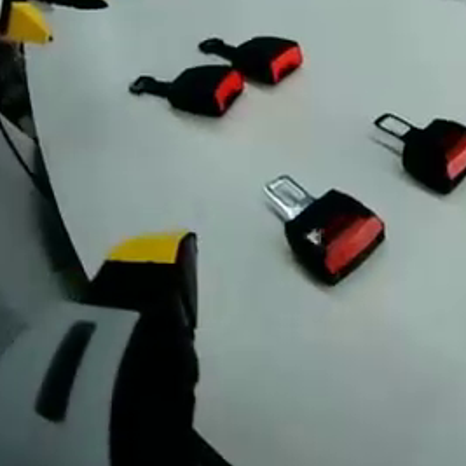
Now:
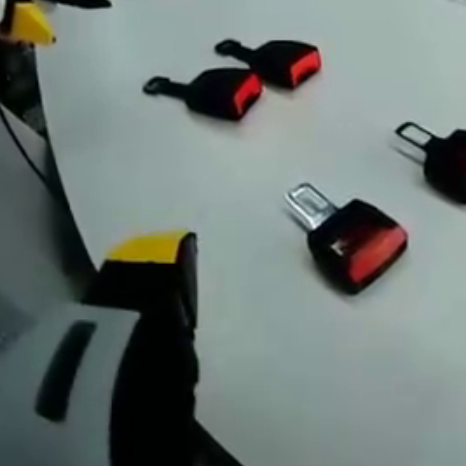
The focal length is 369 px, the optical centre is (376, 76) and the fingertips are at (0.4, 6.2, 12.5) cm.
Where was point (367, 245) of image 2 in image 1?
[343, 235]
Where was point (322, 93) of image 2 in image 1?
[303, 87]
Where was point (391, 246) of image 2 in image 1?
[368, 236]
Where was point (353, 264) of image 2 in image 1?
[329, 254]
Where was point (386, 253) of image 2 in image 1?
[363, 244]
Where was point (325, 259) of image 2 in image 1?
[302, 249]
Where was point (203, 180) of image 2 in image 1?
[186, 175]
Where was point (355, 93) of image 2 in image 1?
[336, 86]
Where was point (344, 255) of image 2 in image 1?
[320, 245]
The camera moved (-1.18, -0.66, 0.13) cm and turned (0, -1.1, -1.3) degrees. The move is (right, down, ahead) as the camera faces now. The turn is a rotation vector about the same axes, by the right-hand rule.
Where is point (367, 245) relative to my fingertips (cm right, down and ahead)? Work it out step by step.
In image 1: (343, 235)
Lens distortion: too large to triangulate
Depth by eye ≈ 20.3 cm
Right of the camera ≈ -0.5 cm
Down from the camera ≈ 10.1 cm
From the fingertips = (right, down, depth) - fingertips = (-0.5, 10.1, 20.3) - (0.4, 6.2, 12.5) = (-0.9, 3.9, 7.8) cm
Between the fingers? no
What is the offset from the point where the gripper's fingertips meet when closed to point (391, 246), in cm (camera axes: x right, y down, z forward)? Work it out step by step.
In image 1: (368, 236)
Lens distortion: too large to triangulate
Depth by eye ≈ 20.7 cm
Right of the camera ≈ 1.0 cm
Down from the camera ≈ 10.4 cm
From the fingertips = (right, down, depth) - fingertips = (1.0, 10.4, 20.7) - (0.4, 6.2, 12.5) = (0.6, 4.2, 8.2) cm
Between the fingers? no
